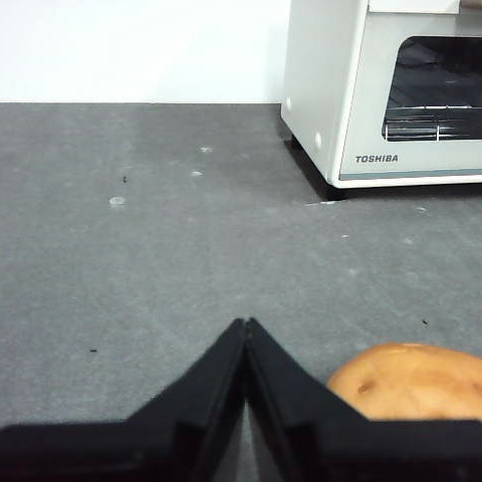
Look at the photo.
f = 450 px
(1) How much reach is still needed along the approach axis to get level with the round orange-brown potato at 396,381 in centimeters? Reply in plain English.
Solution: 5.7 cm forward.
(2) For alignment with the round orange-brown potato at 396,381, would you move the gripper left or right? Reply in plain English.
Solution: For the round orange-brown potato at 396,381, it's right.
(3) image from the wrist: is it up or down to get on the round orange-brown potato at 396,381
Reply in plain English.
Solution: Down from the camera's view.
